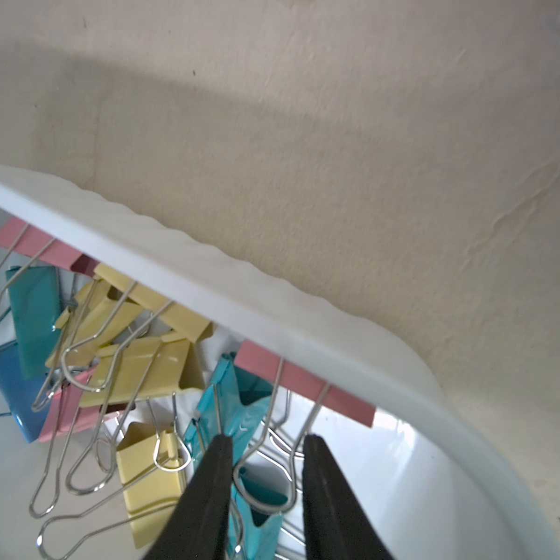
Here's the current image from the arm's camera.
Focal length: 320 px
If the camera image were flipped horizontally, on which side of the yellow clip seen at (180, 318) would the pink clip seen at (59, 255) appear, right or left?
right
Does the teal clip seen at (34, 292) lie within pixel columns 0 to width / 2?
yes
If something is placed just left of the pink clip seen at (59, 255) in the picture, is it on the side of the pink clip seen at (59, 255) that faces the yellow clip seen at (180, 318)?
no
